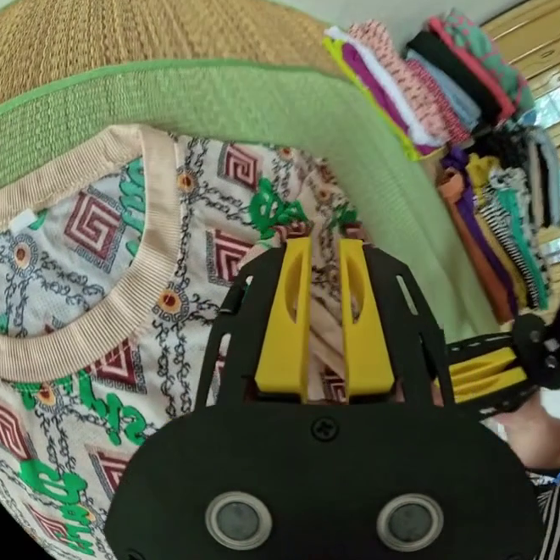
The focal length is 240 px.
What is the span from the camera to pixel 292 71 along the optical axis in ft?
1.081

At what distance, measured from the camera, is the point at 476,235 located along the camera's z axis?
1.641 ft

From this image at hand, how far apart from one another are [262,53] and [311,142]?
20.9 cm

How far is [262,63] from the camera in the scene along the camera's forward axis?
0.296 m

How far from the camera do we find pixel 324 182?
29.6 centimetres

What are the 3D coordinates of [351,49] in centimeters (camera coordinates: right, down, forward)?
(15.9, -61.3, 42.1)

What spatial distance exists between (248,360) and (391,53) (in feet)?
2.521

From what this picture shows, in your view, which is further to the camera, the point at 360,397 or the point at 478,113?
the point at 478,113

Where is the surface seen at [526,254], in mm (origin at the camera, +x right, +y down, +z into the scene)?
(687, -48, 427)

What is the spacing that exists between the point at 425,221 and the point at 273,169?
37.7 centimetres

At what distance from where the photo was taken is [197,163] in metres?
0.222

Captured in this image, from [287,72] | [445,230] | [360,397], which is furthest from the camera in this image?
[445,230]

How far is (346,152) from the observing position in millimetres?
354

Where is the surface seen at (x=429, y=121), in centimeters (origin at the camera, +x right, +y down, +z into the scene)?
(36.9, -40.1, 43.2)

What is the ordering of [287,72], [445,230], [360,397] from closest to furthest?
[360,397] < [287,72] < [445,230]

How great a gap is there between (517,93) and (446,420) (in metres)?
1.187

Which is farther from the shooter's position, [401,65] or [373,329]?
[401,65]

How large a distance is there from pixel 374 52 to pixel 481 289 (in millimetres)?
773

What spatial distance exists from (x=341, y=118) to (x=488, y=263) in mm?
580

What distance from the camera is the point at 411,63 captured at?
0.607 meters

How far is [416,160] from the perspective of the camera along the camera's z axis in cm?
50.1

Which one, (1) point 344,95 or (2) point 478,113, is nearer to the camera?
(1) point 344,95

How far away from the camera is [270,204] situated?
10.06 inches
